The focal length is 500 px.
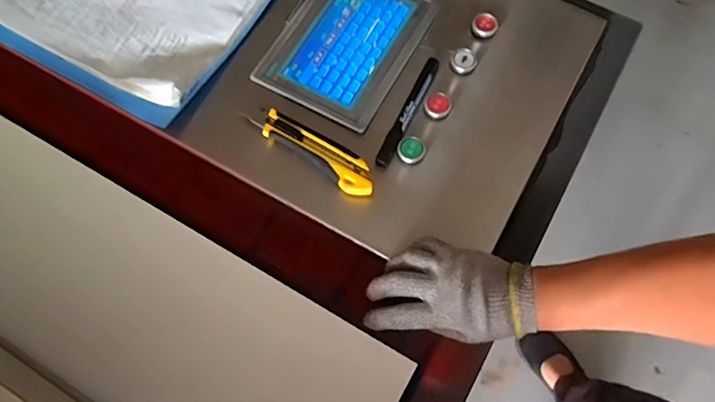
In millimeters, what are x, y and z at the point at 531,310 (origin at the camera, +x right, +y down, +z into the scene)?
(152, 96, 433)

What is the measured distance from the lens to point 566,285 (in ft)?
1.359

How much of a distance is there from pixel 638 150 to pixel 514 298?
3.692ft

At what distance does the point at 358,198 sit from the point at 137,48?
31.1 cm

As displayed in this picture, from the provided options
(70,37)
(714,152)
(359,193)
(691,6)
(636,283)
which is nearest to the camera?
(636,283)

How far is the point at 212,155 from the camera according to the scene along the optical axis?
524 mm

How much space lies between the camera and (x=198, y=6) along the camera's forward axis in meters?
0.582

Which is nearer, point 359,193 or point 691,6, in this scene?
point 359,193

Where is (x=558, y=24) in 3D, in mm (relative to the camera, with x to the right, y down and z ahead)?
(232, -203, 573)

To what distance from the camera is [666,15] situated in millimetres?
1461

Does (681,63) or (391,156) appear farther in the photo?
(681,63)

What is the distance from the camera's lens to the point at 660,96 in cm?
137.2

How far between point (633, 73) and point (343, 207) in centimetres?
123.9

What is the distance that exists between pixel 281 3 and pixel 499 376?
92.1 cm

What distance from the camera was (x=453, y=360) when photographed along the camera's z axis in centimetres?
46.9

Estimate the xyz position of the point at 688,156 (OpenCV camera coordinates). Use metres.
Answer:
(0.884, -0.118, 1.331)

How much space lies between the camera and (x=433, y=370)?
1.534 feet

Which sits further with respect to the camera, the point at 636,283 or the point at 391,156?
the point at 391,156

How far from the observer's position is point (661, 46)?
4.674 feet

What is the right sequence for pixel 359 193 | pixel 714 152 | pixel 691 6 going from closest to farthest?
pixel 359 193, pixel 714 152, pixel 691 6

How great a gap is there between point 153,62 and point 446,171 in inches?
13.58

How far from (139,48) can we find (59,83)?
3.74 inches

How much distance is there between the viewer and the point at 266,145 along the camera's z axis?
52.2 cm
